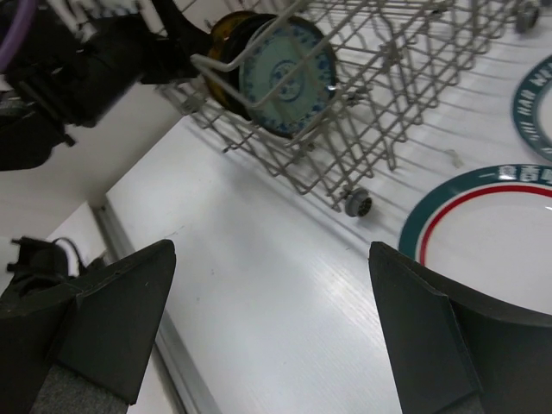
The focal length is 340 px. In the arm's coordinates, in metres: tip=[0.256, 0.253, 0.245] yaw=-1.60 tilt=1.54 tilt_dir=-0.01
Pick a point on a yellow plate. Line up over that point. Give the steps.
Yellow plate: pixel (222, 28)
Spot straight below the gripper: (388, 362)
Gap right in the picture ≈ -0.111 m
Gap up in the picture ≈ 0.398 m
Picture right, in the arm's axes = (cos(yaw), sin(yaw)) = (cos(-1.60), sin(-1.60)) = (-0.029, -1.000)
Picture up, in the arm's axes = (-sin(yaw), cos(yaw)) = (1.000, -0.029)
Move = gap right × picture right + gap up × picture up = -0.111 × (-0.029, -1.000) + 0.398 × (1.000, -0.029) = (0.401, 0.099) m
New position = tip + move = (0.256, 0.253) + (0.401, 0.099) = (0.657, 0.352) m
Distance to move = √(0.401² + 0.099²) = 0.413 m
Lined up already (within 0.02 m)? 0.413 ≥ 0.02, so no
